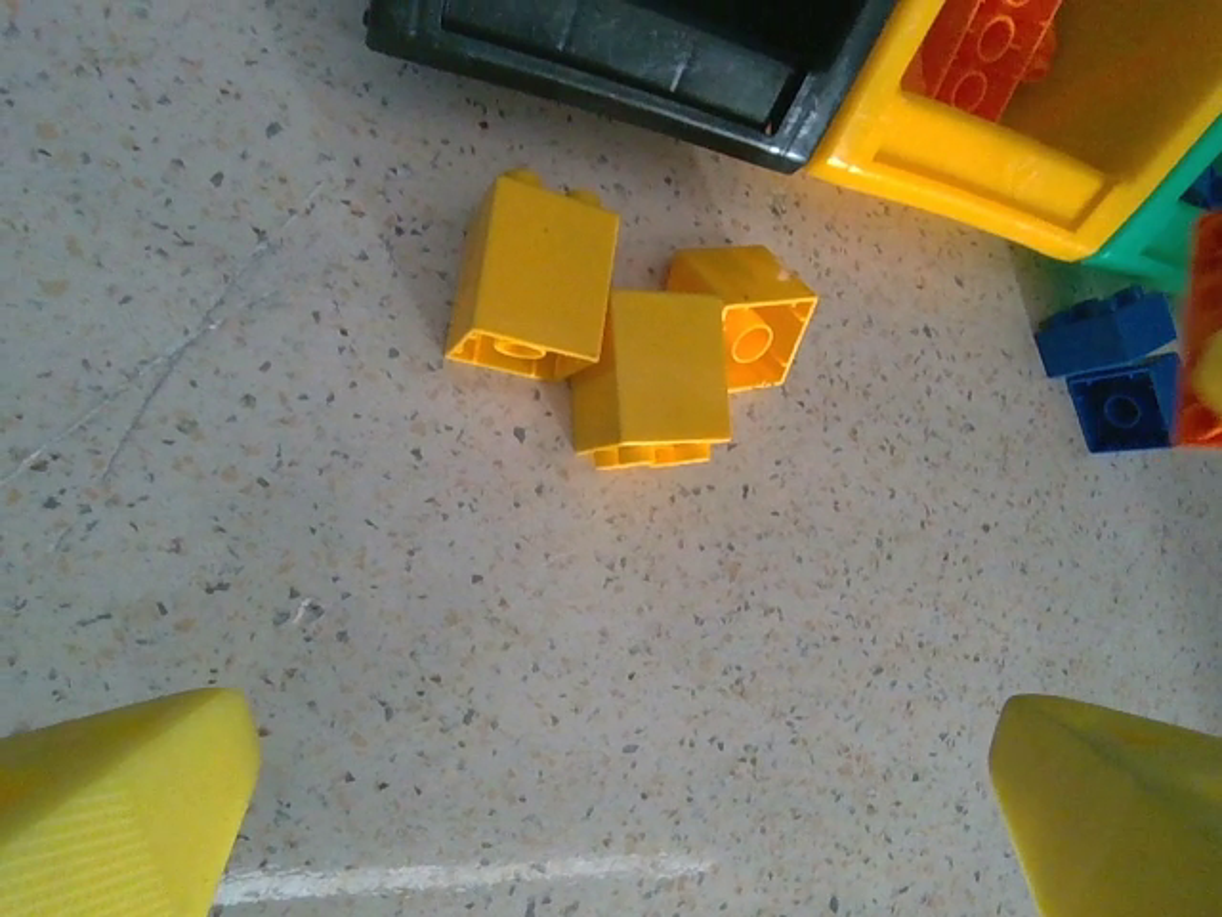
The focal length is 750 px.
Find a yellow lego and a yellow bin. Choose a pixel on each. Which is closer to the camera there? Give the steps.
Yellow lego: at (527, 316), depth ≈ 17.1 cm
Yellow bin: at (1089, 138), depth ≈ 24.8 cm
Depths: 17.1 < 24.8
Closer: yellow lego
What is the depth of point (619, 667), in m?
0.21
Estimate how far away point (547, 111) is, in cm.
21.1
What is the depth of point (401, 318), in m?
0.19
